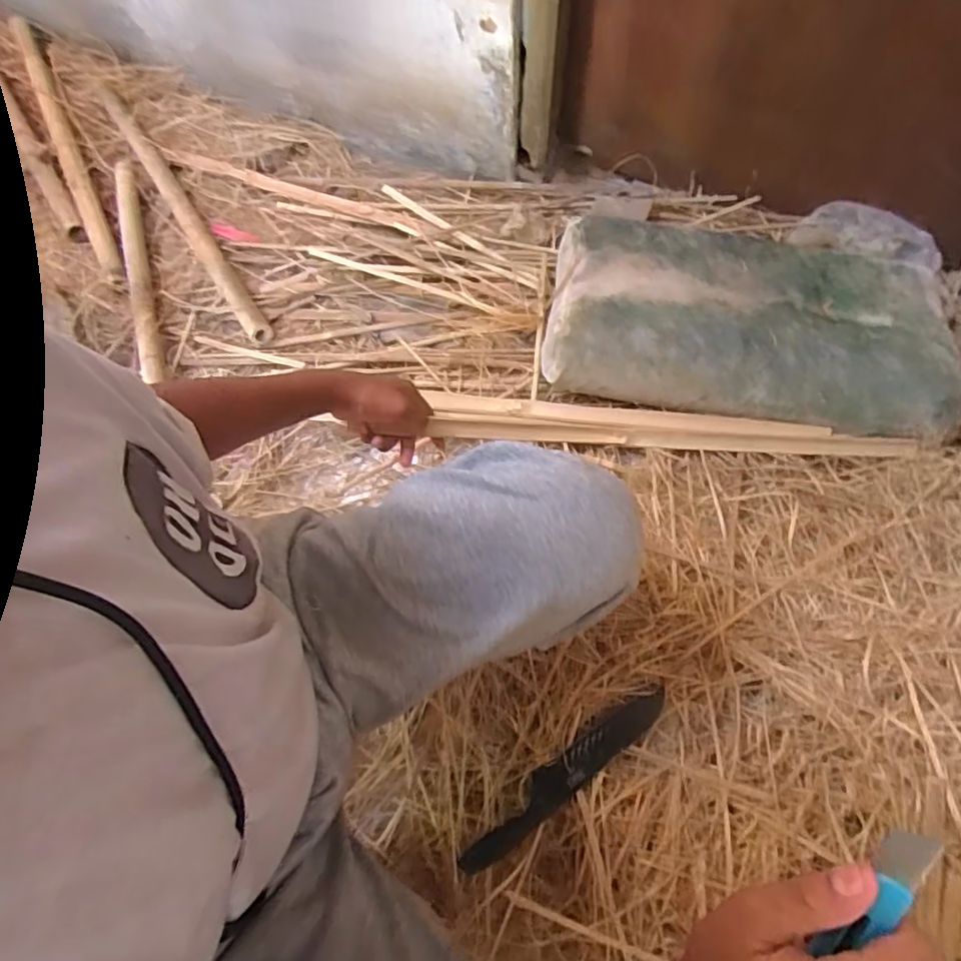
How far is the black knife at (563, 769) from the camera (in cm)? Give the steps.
Edge pixels: (457, 867), (664, 686)
Real size across the view ~ 31.6 cm
Size in pixels = sqrt((664 - 457)**2 + (867 - 686)**2) = 275 px
Focal length ~ 580 px
Depth = focal length * real size / size in pixels = 580 * 31.6 / 275 = 66.6 cm
